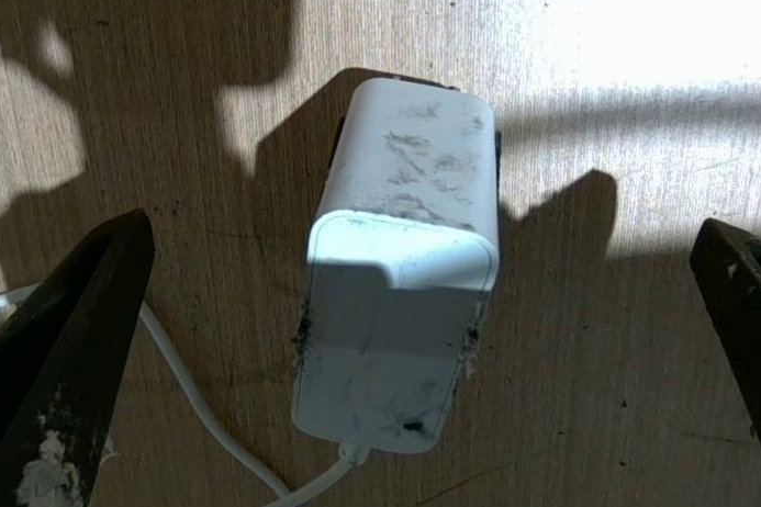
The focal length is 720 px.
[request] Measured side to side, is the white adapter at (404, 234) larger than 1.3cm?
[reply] yes
